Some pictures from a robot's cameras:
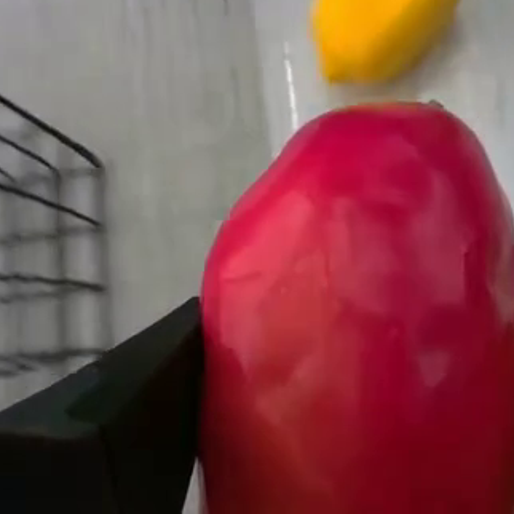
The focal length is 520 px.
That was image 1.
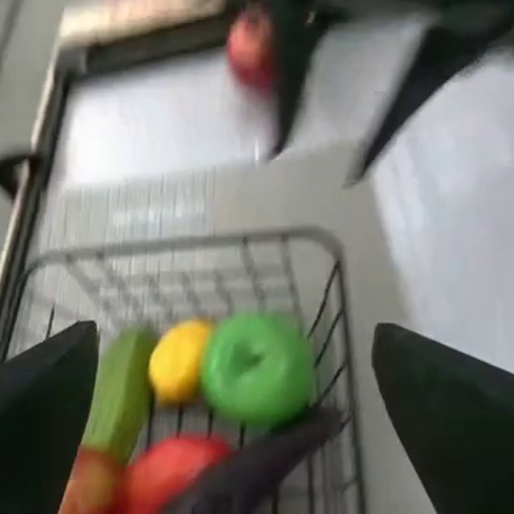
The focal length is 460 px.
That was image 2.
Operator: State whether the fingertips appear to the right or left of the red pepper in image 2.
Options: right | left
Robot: right
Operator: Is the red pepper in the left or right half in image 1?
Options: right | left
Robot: right
